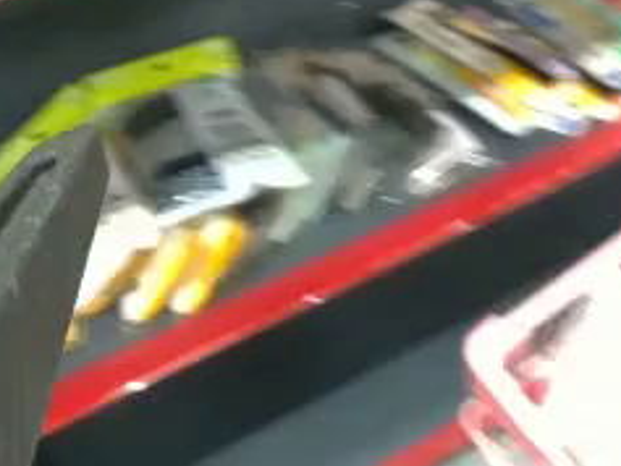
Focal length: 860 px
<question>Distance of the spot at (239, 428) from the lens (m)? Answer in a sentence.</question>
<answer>The depth of the spot at (239, 428) is 1.159m.</answer>
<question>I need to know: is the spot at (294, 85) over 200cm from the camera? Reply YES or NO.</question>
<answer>NO</answer>
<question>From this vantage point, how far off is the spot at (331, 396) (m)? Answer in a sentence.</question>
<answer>From where the picture was taken, the spot at (331, 396) is about 1.176m away.</answer>
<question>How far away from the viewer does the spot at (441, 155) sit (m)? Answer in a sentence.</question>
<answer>The camera sees the spot at (441, 155) at a depth of 0.894m.</answer>
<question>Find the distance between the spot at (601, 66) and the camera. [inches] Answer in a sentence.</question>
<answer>The distance from the camera to the spot at (601, 66) is 39.0in.</answer>
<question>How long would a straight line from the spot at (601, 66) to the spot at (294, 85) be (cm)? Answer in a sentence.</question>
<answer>The segment joining the spot at (601, 66) and the spot at (294, 85) has a length of 36.7cm.</answer>
